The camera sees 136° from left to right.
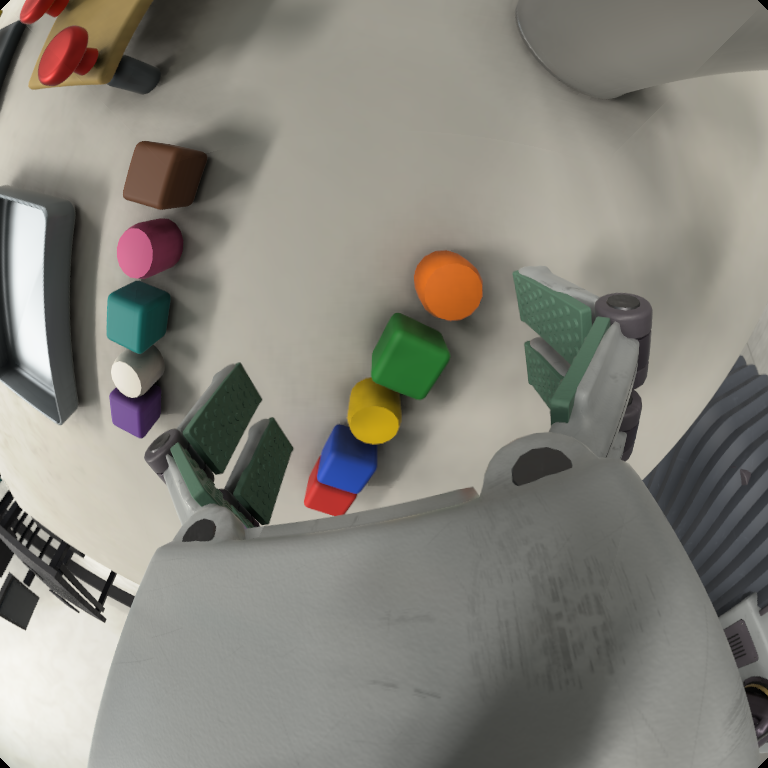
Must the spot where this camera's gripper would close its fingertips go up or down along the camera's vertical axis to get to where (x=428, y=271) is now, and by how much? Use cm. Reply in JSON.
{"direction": "up", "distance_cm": 4.3}

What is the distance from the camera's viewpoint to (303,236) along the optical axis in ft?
0.47

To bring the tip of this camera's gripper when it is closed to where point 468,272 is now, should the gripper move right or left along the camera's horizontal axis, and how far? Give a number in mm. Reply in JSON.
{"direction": "right", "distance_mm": 34}

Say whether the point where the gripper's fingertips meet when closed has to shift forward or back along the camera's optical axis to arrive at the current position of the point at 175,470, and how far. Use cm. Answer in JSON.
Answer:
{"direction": "back", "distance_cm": 5.9}

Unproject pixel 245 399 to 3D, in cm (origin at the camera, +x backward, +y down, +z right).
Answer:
(-12.3, 0.6, -5.6)

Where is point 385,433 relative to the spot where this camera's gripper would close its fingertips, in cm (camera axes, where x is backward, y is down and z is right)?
(-4.3, 3.2, -0.1)

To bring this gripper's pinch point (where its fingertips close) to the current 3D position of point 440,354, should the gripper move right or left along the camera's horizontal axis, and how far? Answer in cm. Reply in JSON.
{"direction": "right", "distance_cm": 2.4}

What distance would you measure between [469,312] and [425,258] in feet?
0.11

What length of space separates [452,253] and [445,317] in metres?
0.03

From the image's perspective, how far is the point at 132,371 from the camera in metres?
0.15

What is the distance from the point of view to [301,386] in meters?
0.19

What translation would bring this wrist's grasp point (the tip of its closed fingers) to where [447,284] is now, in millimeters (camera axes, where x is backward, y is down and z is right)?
(-1, -36, 25)

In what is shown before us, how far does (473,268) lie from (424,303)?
0.088 ft

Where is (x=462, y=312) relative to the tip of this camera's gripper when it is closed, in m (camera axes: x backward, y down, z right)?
(-0.008, -0.026, 0.033)

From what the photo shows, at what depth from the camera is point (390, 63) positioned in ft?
0.32

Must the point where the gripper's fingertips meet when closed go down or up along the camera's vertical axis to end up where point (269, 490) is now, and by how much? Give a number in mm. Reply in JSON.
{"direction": "down", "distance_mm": 48}

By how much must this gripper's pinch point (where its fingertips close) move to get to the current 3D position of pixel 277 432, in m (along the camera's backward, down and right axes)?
(-0.010, 0.027, -0.050)

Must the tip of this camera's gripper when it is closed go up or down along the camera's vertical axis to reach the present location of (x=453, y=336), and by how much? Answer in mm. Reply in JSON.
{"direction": "up", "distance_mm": 20}

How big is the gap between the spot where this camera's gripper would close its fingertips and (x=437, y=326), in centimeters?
5.4

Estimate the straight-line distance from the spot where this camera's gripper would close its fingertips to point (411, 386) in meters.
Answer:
0.03
